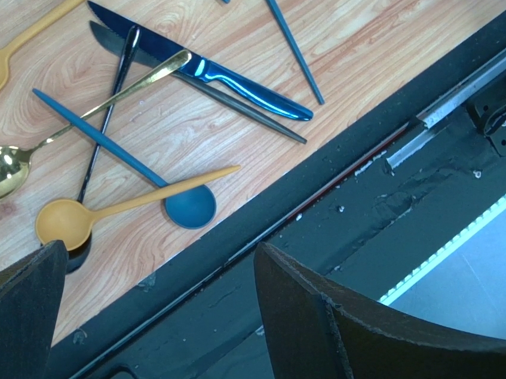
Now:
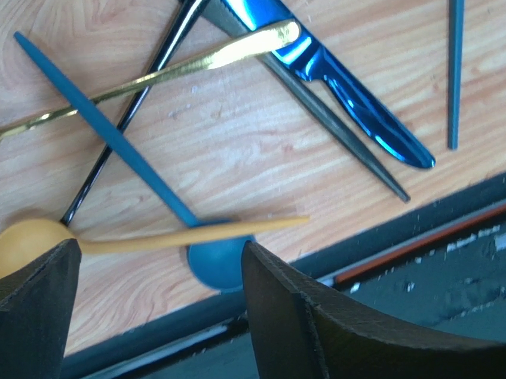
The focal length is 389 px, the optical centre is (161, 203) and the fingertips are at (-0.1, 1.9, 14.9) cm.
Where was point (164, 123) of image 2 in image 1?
[128, 126]
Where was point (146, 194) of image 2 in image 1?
[128, 174]
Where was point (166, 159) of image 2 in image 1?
[135, 148]
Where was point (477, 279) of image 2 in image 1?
[391, 193]
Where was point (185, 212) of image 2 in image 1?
[158, 179]
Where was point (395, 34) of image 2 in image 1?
[252, 45]
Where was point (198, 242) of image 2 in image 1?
[170, 196]
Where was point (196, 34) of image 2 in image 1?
[133, 71]
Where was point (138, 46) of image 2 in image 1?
[102, 85]
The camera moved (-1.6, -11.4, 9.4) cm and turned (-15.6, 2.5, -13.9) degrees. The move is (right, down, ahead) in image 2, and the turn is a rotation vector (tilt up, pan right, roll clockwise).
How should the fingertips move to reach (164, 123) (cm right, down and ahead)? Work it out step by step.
In image 1: (128, 126)
Lens distortion: small
With the camera's turn undone = (128, 126) rotated by (15.6, -2.5, 13.9) degrees = (142, -2)
Disparity in y = -2 - 123 = -125 px
Pixels from centre = -2 - 203 = -205 px
Depth = (focal length × move down - pixels from centre × move ahead) / disparity = (389 × (-11.4) - (-205) × 9.4) / (-125) = (-4434.6 - (-1927)) / (-125) = -2507.6 / (-125) = 20.1 cm
Right of the camera = (x - centre x) × depth / focal length = (164 - 161) × 20.1 / 389 = 0.2 cm
Down from the camera = (y - centre y) × depth / focal length = (123 - 203) × 20.1 / 389 = -4.1 cm
From the fingertips = (right, down, depth) - fingertips = (0.2, -4.1, 20.1) - (-0.1, 1.9, 14.9) = (0.3, -6.0, 5.2) cm
Is that point where the fingertips would close? no
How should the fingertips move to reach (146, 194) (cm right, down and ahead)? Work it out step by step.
In image 1: (128, 174)
Lens distortion: small
With the camera's turn undone = (128, 174) rotated by (15.6, -2.5, 13.9) degrees = (130, 53)
Disparity in y = 53 - 194 = -141 px
Pixels from centre = 53 - 203 = -150 px
Depth = (focal length × move down - pixels from centre × move ahead) / disparity = (389 × (-11.4) - (-150) × 9.4) / (-141) = (-4434.6 - (-1410)) / (-141) = -3024.6 / (-141) = 21.5 cm
Right of the camera = (x - centre x) × depth / focal length = (146 - 161) × 21.5 / 389 = -0.8 cm
Down from the camera = (y - centre y) × depth / focal length = (194 - 203) × 21.5 / 389 = -0.5 cm
From the fingertips = (right, down, depth) - fingertips = (-0.8, -0.5, 21.5) - (-0.1, 1.9, 14.9) = (-0.7, -2.4, 6.6) cm
Is that point where the fingertips would close? no
